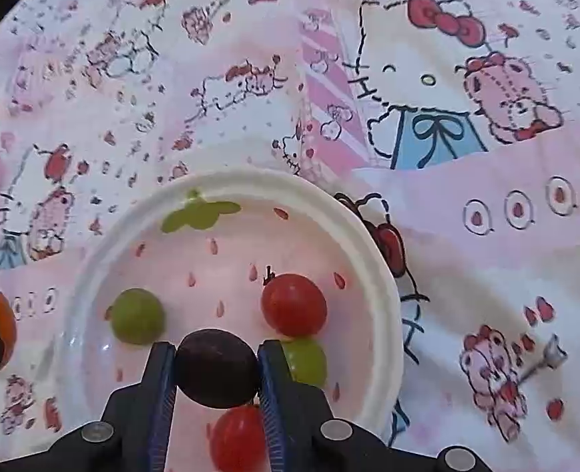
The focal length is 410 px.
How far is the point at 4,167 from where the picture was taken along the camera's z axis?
0.327 meters

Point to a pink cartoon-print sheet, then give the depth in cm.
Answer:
[534,220], 16.5 cm

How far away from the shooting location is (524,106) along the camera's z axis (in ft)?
0.600

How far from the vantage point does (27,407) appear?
0.235 meters

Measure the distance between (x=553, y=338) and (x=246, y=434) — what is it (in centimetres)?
14.4

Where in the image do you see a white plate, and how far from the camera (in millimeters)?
(374, 273), 184 millimeters

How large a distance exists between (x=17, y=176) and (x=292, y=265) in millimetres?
282

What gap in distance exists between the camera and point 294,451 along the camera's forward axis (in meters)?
0.073

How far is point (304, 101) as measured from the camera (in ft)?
0.760

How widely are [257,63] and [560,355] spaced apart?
256 mm

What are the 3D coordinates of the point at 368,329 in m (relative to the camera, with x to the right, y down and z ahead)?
(0.037, 0.042, 0.183)

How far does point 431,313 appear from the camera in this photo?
0.178 m

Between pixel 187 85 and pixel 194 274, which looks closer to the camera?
pixel 194 274

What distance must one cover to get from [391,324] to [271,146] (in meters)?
0.122

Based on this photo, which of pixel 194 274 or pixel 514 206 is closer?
pixel 514 206

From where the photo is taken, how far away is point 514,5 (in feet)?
0.679

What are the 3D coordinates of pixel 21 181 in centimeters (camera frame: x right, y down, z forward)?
(-24.3, -5.3, 31.9)

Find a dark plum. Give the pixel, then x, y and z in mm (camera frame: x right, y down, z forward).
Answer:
(217, 365), at (-20, 37, 111)

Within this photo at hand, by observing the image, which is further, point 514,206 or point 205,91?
point 205,91

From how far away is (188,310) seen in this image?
0.231 m
